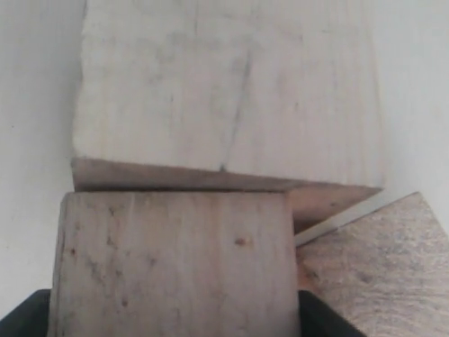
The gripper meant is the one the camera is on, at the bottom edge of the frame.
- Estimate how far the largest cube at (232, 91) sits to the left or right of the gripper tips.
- I'd say 1.4 cm to the right.
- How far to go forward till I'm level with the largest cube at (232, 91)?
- Approx. 1.1 cm.
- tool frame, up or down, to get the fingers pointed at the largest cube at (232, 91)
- Move the gripper up.
